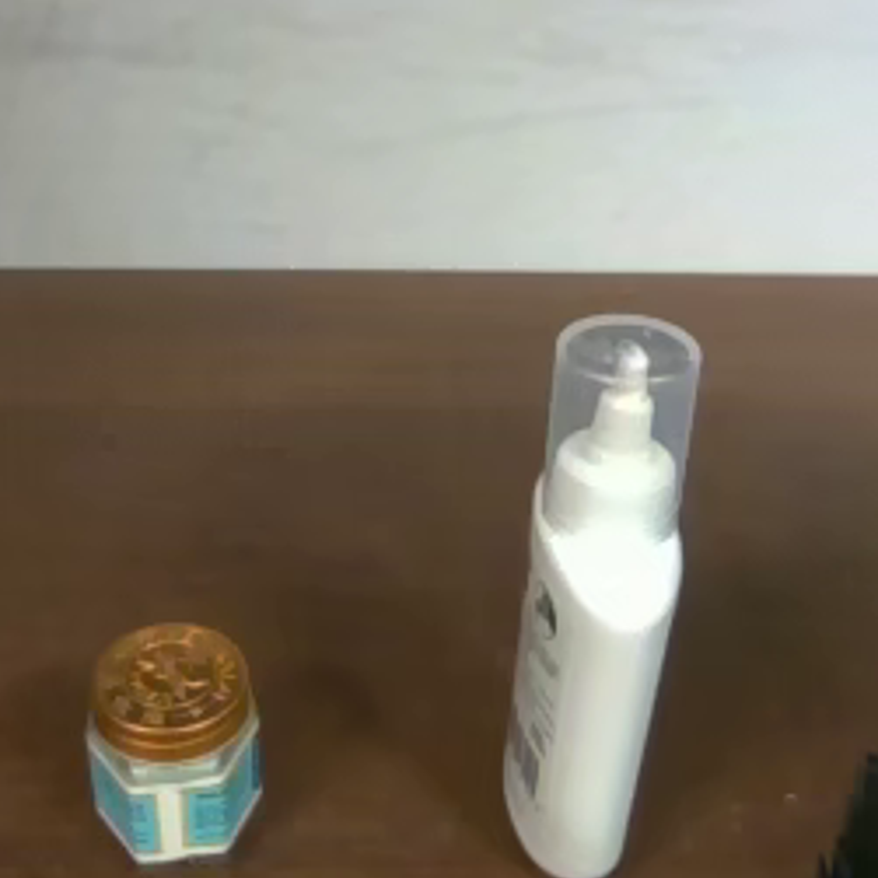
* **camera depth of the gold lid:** 27 cm
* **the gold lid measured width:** 4 cm
